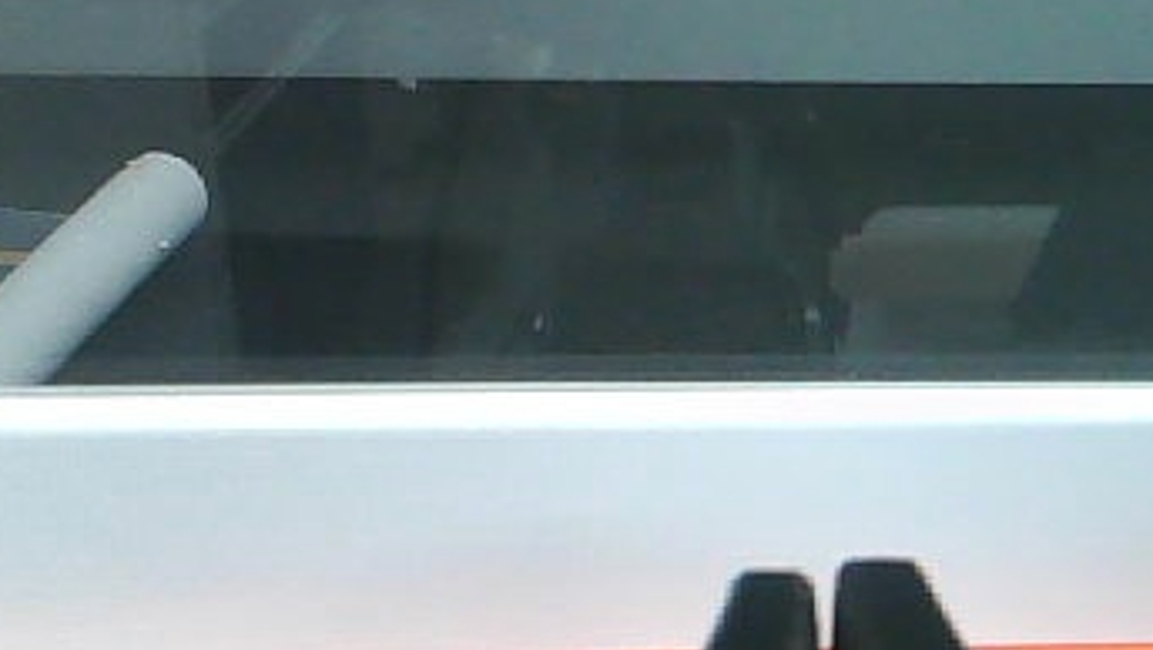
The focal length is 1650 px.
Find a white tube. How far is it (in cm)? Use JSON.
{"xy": [142, 216], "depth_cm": 67.7}
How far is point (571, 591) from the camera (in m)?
0.21
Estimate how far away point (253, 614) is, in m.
0.21
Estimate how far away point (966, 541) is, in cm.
21.3
